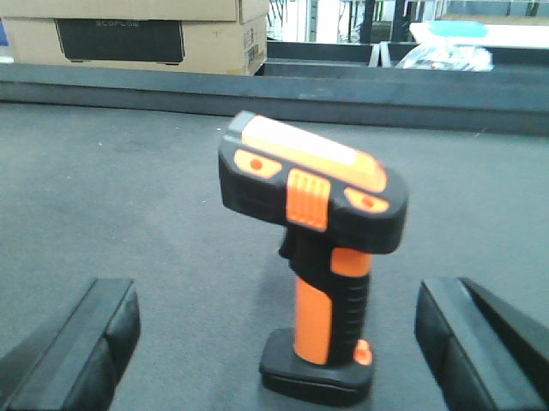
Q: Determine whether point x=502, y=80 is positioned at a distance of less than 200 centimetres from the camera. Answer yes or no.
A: yes
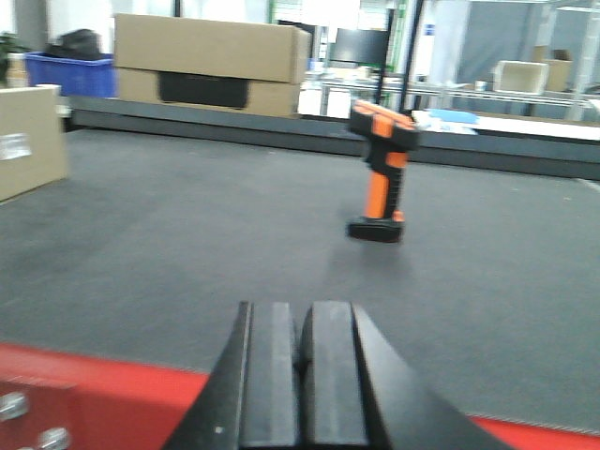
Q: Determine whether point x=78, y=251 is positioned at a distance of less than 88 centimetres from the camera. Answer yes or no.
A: yes
